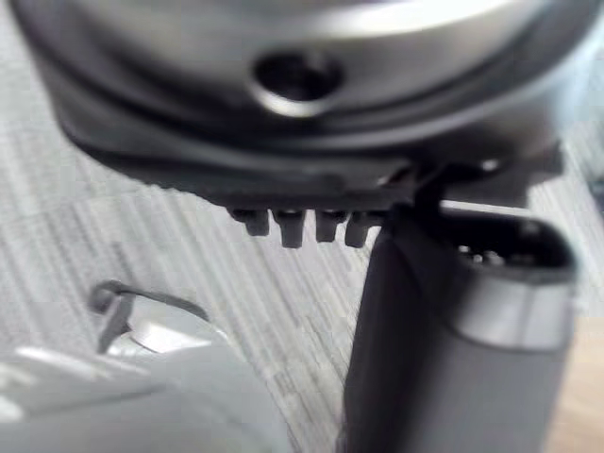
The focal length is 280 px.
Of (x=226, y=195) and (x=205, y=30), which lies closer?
(x=205, y=30)

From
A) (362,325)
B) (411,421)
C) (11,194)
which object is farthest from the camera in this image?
(11,194)

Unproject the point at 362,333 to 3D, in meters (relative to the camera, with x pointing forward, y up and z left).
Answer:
(0.080, -0.025, -0.014)

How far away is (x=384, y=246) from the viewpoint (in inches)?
2.82

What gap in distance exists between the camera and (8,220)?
42.7cm

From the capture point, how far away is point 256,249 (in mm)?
614

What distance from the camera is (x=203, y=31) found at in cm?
4.0

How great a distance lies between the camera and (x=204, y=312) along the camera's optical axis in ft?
1.779

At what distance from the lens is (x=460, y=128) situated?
46mm

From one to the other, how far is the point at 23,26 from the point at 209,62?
2.6 centimetres

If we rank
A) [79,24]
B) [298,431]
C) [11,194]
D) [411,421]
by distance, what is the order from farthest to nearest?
[298,431] > [11,194] > [411,421] > [79,24]

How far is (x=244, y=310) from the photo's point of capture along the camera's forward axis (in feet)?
1.905

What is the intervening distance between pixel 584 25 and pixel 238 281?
59.1 cm

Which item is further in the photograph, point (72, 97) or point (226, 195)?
point (226, 195)

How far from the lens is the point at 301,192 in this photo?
65 millimetres

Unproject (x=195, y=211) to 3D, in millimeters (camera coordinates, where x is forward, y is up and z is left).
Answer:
(563, 65, 238)

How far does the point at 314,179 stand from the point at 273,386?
24.22 inches

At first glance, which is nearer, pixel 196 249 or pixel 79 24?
pixel 79 24

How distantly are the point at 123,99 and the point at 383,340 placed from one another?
0.221 feet

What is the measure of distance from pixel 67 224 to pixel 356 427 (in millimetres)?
576

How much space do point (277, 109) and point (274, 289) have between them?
0.591 metres

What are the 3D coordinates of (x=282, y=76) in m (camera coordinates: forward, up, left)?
(0.044, 0.026, 0.005)

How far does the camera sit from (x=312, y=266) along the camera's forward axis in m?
0.676
